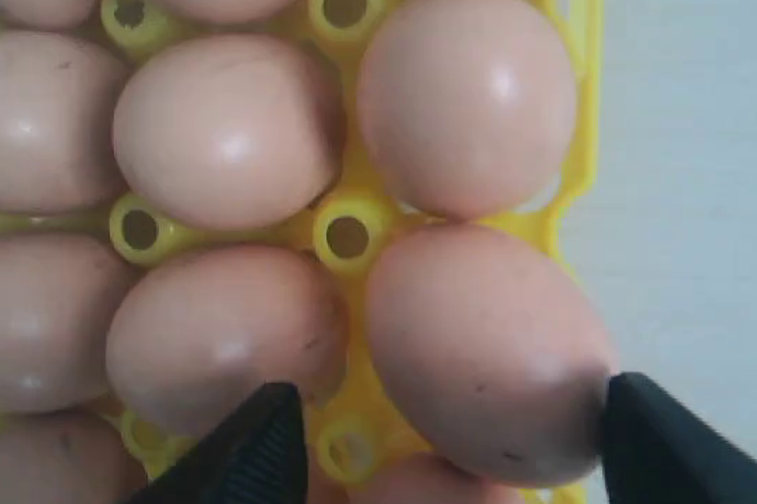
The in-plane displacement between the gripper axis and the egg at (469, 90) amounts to 0.3 cm right and 5.6 cm up.
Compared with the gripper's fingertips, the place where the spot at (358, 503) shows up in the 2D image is lower.
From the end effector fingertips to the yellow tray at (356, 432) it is 3.9 cm.
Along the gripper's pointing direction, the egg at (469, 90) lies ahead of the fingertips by 2.0 cm.
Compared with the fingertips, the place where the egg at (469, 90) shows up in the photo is higher.
